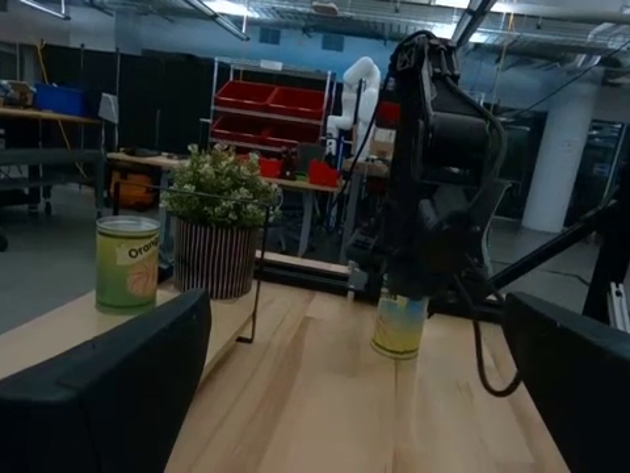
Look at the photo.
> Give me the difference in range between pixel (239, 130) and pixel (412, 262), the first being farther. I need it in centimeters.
351.9 cm
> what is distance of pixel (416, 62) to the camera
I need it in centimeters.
57.0 cm
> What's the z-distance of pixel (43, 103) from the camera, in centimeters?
359.0 cm
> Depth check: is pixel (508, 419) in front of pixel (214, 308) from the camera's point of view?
yep
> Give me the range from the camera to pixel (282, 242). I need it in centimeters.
357.3 cm
